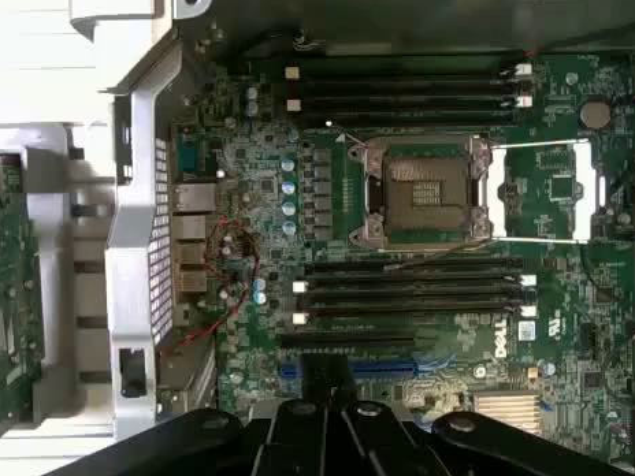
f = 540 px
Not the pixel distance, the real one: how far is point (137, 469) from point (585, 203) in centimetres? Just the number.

30.9

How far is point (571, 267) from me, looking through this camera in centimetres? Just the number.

37.8

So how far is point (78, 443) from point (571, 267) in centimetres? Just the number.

36.6

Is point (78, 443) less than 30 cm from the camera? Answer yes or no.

no

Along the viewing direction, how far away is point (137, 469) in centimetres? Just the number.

8.5

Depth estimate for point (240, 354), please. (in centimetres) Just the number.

36.5

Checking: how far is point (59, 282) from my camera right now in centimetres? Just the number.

36.6

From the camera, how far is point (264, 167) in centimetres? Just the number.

35.6

